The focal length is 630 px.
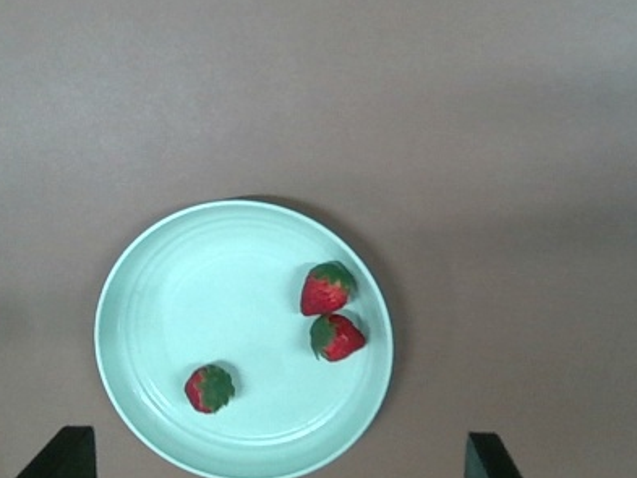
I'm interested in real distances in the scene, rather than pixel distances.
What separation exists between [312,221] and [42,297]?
0.671 feet

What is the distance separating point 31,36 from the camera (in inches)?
15.95

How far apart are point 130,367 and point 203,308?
0.065 m

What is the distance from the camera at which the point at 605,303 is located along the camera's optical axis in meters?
0.422

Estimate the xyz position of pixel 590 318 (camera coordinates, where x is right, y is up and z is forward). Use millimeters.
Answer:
(184, -54, 424)

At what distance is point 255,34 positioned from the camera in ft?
1.303

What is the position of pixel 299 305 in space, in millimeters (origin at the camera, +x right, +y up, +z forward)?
(-13, -45, 428)

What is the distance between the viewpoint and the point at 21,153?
1.385ft

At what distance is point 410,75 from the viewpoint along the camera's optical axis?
0.397 m

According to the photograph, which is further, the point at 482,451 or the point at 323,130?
the point at 323,130

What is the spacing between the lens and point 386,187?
0.413 meters

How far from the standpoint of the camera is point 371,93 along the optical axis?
40.1 centimetres

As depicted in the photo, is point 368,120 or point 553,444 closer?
point 368,120

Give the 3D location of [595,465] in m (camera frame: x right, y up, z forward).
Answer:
(0.198, -0.162, 0.447)

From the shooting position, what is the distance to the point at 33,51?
0.407m

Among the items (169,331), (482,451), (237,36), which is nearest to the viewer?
(482,451)

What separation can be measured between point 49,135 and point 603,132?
363 mm

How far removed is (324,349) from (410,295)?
7.1 centimetres

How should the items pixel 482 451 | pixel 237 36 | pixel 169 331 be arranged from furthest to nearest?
pixel 169 331
pixel 237 36
pixel 482 451

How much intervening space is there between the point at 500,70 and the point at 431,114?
50 millimetres

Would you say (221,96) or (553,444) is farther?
(553,444)

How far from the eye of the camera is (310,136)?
0.409m

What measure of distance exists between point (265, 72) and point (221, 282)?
0.468ft
